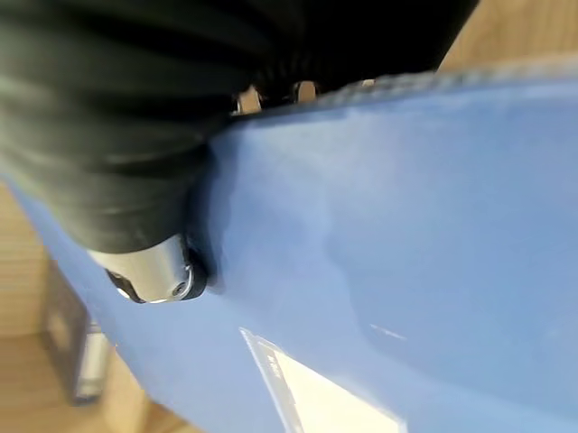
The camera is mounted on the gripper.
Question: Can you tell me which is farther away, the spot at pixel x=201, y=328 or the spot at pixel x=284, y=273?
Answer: spot at pixel x=201, y=328

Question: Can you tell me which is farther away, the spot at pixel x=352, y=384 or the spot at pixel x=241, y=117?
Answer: spot at pixel x=352, y=384

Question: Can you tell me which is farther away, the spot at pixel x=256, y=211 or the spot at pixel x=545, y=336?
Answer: spot at pixel x=256, y=211

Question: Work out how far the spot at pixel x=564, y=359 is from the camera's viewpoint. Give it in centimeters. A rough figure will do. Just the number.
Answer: 5

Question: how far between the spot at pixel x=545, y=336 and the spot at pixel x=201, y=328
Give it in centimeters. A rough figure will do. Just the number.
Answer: 11

